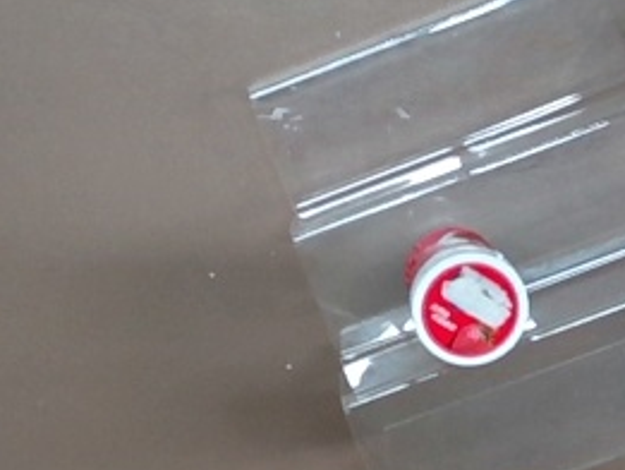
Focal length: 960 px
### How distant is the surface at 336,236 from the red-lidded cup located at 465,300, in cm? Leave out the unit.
18

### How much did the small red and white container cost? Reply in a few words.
Can't tell from the photo.

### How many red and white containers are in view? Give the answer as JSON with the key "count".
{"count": 1}

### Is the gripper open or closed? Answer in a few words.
Can't tell; no gripper is visible.

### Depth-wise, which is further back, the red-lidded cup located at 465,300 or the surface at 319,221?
surface at 319,221

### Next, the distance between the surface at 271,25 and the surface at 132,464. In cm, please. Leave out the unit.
29

